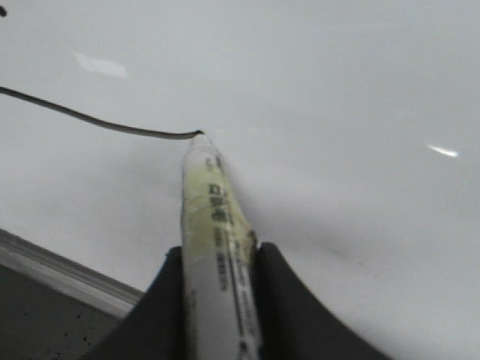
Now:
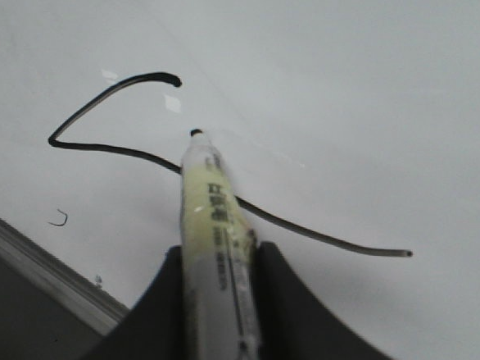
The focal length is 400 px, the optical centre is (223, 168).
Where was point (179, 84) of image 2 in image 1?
[5, 14]
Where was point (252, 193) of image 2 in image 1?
[89, 107]
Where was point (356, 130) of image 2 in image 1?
[157, 35]
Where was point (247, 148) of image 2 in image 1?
[76, 66]
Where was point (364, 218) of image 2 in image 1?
[178, 112]
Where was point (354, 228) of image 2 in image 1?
[173, 122]
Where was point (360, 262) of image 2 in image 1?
[183, 151]
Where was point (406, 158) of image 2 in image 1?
[199, 53]
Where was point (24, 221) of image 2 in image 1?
out of view
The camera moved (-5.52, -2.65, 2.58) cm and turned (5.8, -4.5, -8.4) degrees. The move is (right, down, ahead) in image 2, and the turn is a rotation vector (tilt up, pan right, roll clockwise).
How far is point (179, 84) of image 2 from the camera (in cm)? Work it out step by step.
In image 1: (5, 14)
Lens distortion: small
With the camera's turn undone = (5, 14) rotated by (-5.8, 4.5, 8.4) degrees = (71, 38)
Shift in x = 71 − 179 = -108 px
Pixels from centre = 71 − 223 = -152 px
Depth = (focal length × move right − pixels from centre × move ahead) ÷ shift = (400 × (-5.52) − (-152) × 2.58) ÷ (-108) = (-2208 − (-392.16)) ÷ (-108) = -1815.84 ÷ (-108) = 16.8 cm
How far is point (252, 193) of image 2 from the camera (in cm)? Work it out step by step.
In image 1: (89, 107)
Lens distortion: small
With the camera's turn undone = (89, 107) rotated by (-5.8, 4.5, 8.4) degrees = (131, 133)
Shift in x = 131 − 252 = -121 px
Pixels from centre = 131 − 223 = -92 px
Depth = (focal length × move right − pixels from centre × move ahead) ÷ shift = (400 × (-5.52) − (-92) × 2.58) ÷ (-121) = (-2208 − (-237.36)) ÷ (-121) = -1970.64 ÷ (-121) = 16.3 cm
